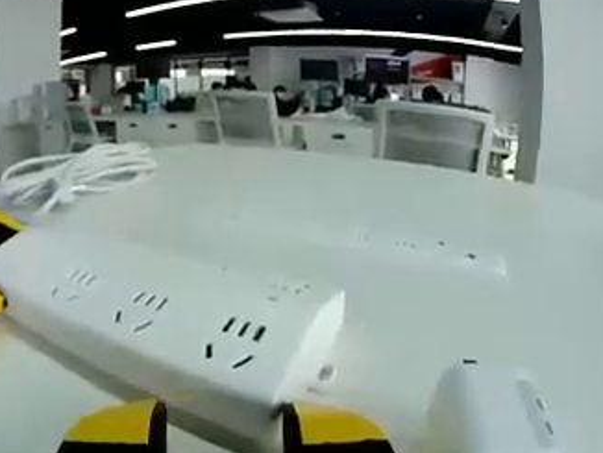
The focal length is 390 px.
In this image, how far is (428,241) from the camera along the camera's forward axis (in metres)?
0.368

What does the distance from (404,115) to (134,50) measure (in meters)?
4.819

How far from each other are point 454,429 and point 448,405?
0.041 ft

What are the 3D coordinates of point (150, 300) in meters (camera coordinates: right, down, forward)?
(-0.067, 0.034, 0.164)

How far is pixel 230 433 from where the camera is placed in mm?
133

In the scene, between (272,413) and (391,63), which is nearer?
(272,413)

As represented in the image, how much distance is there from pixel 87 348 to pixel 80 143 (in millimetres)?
3410

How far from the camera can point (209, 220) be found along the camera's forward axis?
38.0cm

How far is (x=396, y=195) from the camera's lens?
546 mm

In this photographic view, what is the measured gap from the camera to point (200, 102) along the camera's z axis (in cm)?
392.5

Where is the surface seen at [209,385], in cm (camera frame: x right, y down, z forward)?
(-3.1, 5.7, 12.9)

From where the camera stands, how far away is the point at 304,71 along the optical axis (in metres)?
5.184

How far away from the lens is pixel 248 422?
12.6 cm

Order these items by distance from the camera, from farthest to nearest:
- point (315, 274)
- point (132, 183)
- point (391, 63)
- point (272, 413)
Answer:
1. point (391, 63)
2. point (132, 183)
3. point (315, 274)
4. point (272, 413)

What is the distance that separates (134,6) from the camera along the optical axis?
4.288 meters

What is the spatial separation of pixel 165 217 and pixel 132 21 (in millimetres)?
5590

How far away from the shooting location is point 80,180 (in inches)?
16.75

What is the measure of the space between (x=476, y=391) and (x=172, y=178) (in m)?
0.533

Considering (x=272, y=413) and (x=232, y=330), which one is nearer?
(x=272, y=413)

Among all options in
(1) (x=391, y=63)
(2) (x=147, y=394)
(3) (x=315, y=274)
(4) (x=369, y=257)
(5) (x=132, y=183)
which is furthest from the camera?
(1) (x=391, y=63)

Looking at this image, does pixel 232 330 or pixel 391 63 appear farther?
pixel 391 63

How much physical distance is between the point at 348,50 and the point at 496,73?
7.410ft

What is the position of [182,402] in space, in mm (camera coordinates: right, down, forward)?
(-44, 68, 135)
